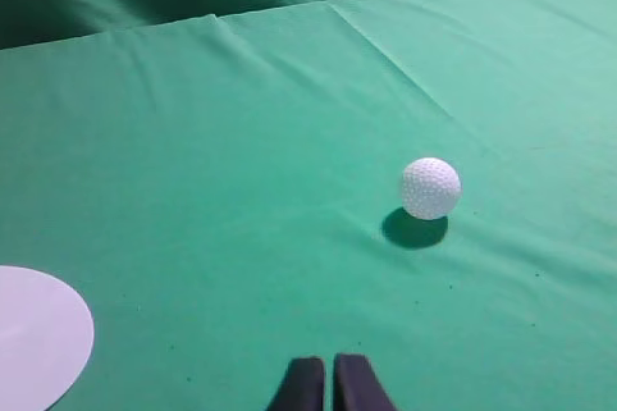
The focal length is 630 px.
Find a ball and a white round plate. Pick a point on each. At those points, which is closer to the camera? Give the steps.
Ball: at (432, 186), depth ≈ 39.4 cm
White round plate: at (3, 336), depth ≈ 33.9 cm
Compare the depths: 33.9 < 39.4
Closer to the camera: white round plate
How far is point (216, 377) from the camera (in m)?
0.32
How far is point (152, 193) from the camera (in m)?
0.45
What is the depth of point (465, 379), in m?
0.32
